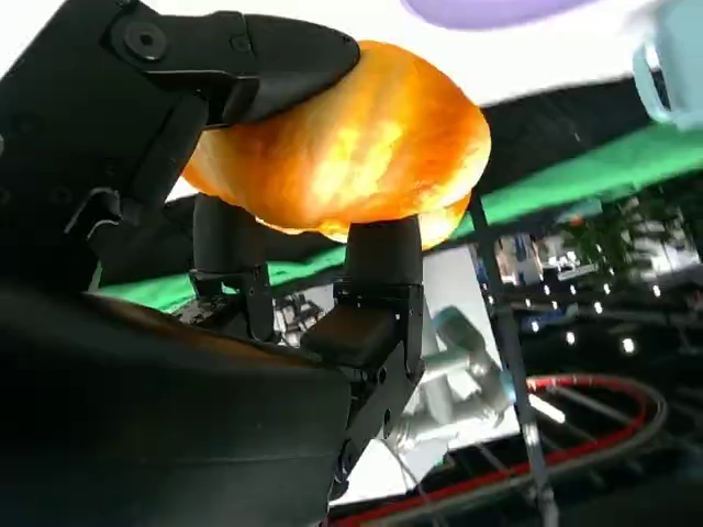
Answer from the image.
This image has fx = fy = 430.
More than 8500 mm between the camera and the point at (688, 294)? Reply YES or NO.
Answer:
NO
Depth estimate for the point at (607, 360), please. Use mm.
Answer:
4243 mm
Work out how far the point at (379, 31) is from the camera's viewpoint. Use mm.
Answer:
256 mm
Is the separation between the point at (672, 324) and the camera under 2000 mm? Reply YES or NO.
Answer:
NO
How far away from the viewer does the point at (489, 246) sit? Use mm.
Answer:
807 mm
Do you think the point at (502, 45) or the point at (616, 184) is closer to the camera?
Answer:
the point at (502, 45)
